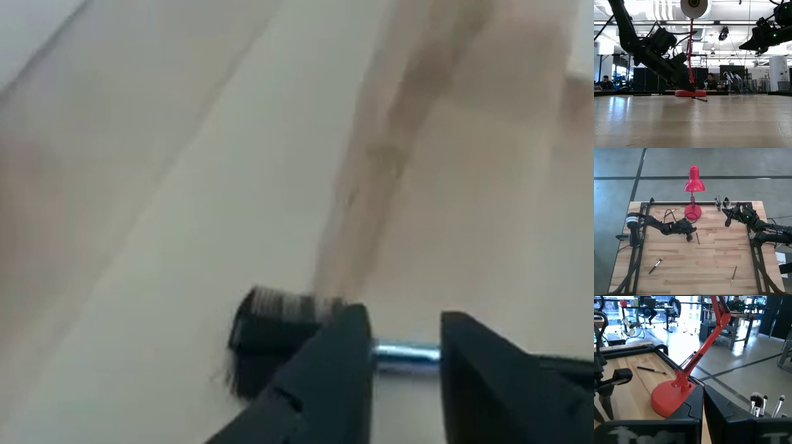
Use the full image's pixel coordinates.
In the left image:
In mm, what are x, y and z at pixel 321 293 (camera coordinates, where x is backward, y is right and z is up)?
(-142, 6, -16)

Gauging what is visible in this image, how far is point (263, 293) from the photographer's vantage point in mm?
140

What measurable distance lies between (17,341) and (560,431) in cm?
11.1

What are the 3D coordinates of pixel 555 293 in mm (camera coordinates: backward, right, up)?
(-140, 58, -16)

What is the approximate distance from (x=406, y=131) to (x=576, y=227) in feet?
0.162

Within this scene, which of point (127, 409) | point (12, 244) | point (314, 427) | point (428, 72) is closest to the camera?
point (314, 427)

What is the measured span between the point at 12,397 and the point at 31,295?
0.023m

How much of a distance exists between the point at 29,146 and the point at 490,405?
5.32 inches

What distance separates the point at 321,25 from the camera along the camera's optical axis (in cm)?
19.4

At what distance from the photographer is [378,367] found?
5.16 inches

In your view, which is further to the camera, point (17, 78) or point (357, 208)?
point (17, 78)

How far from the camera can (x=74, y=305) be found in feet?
0.466

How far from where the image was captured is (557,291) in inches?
5.52

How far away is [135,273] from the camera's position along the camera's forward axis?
0.146 metres

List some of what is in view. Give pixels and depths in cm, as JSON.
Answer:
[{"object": "silvery ferrule", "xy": [404, 356], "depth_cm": 13.1}]

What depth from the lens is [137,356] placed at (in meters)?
0.134

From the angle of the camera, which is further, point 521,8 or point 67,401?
point 521,8

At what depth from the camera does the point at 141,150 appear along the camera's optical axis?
0.167 metres
